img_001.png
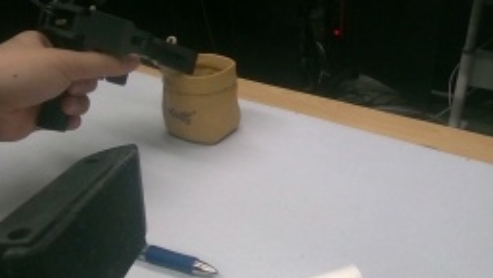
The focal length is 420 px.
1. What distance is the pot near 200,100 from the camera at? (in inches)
17 inches
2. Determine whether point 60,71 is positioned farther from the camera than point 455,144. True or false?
false
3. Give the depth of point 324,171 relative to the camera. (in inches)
15 inches
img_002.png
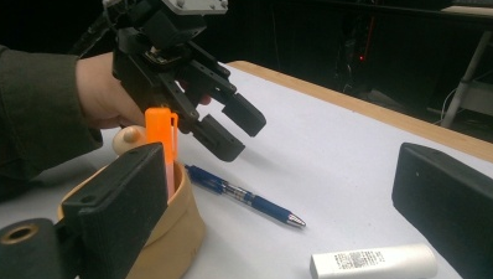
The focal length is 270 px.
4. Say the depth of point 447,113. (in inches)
57 inches
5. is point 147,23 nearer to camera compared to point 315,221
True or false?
true
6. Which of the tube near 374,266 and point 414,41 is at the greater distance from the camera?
point 414,41
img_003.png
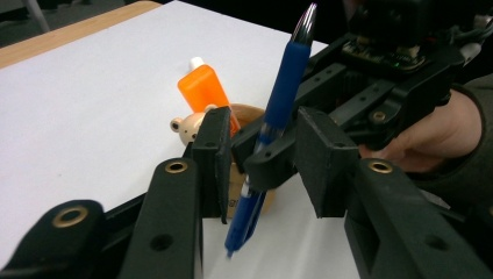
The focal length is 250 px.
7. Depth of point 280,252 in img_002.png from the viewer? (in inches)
9 inches
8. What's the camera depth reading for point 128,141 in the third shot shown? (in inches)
11 inches
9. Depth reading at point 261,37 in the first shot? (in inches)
64 inches
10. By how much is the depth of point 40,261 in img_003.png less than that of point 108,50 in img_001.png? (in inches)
12 inches
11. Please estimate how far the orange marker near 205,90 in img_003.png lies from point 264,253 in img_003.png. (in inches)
5 inches
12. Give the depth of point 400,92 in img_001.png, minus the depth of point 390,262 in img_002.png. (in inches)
70 inches
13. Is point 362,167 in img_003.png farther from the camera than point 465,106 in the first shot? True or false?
false
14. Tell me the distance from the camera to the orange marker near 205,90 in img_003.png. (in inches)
7 inches
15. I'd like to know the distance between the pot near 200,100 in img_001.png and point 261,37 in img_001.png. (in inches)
50 inches
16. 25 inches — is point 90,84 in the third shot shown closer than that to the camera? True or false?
true
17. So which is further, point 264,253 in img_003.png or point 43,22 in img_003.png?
point 43,22 in img_003.png
